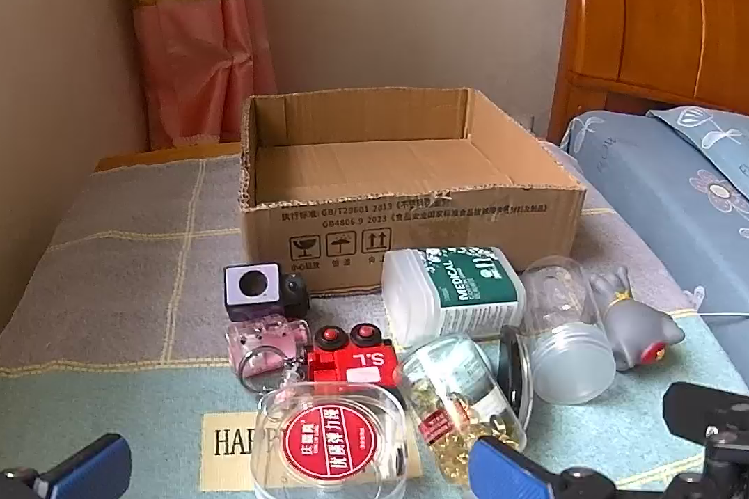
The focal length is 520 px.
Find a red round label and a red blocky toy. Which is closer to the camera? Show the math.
Red round label: at (328, 440), depth ≈ 23.8 cm
Red blocky toy: at (363, 355), depth ≈ 29.3 cm
Compare the depths: 23.8 < 29.3
Answer: red round label
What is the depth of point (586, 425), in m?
0.276
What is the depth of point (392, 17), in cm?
103.7
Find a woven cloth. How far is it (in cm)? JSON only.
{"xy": [115, 337], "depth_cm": 35.0}
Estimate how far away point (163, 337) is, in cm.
34.9
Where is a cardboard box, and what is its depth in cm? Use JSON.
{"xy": [347, 177], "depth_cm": 47.5}
